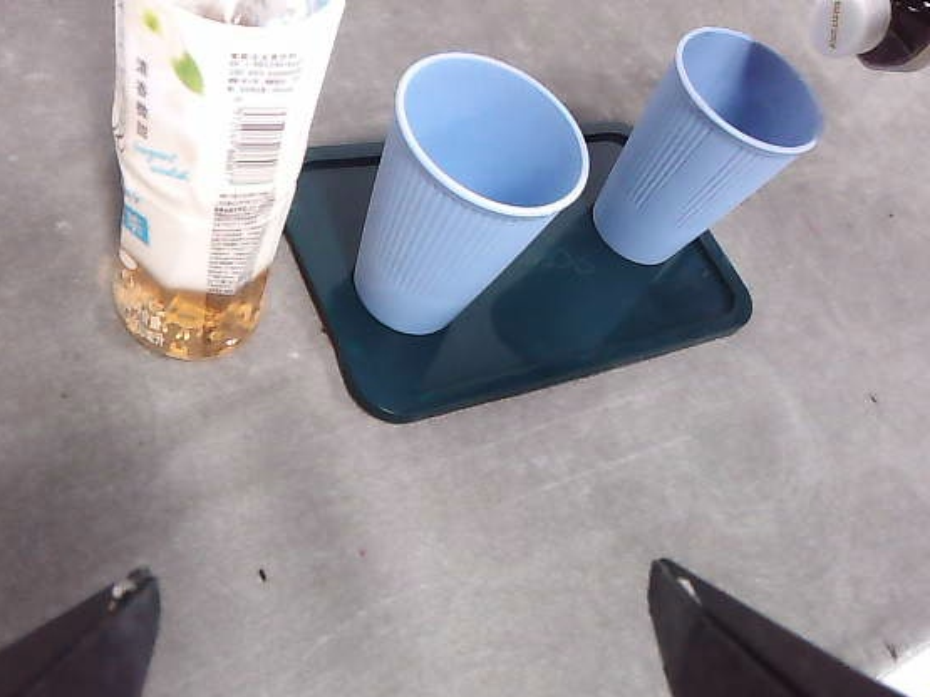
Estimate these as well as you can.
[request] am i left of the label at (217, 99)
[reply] No.
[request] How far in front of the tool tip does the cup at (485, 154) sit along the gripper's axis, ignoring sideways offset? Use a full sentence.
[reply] In the gripper's forward direction, the gap from the tips to the cup at (485, 154) measures 265 millimeters.
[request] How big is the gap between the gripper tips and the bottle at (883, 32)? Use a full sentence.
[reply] The bottle at (883, 32) lies roughly 418 millimeters from the fingertips.
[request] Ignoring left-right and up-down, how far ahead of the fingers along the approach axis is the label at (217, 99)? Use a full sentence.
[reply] To be level with the label at (217, 99), the gripper must still advance 133 millimeters.
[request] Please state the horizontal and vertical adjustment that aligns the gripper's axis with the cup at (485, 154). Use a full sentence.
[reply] Aligning the claw with the cup at (485, 154) in gripper coordinates takes 35 millimeters to the right and 55 millimeters up.
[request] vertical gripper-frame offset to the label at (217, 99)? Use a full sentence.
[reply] On the wrist cam picture, the label at (217, 99) is away from where the fingers aim, vertically, by 76 millimeters up.
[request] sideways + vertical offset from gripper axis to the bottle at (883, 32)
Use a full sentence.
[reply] The alignment correction needed for the bottle at (883, 32) in the end effector's frame is 241 millimeters to the right and 113 millimeters up.
